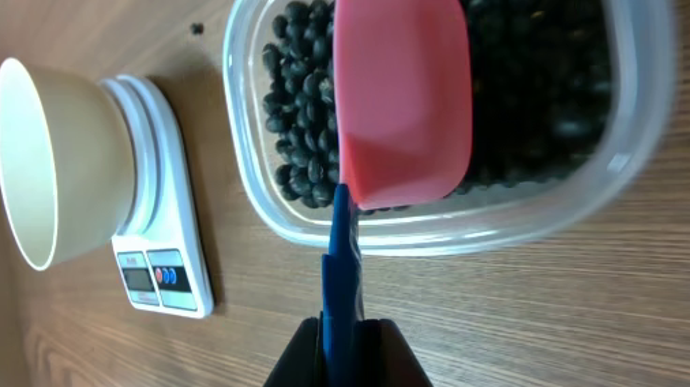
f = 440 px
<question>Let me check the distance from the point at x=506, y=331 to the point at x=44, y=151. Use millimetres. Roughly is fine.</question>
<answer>Best guess: 432 mm.</answer>
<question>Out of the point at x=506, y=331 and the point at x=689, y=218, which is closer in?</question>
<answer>The point at x=689, y=218 is closest.</answer>
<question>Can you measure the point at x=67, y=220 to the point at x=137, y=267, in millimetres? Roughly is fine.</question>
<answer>The distance is about 130 mm.</answer>
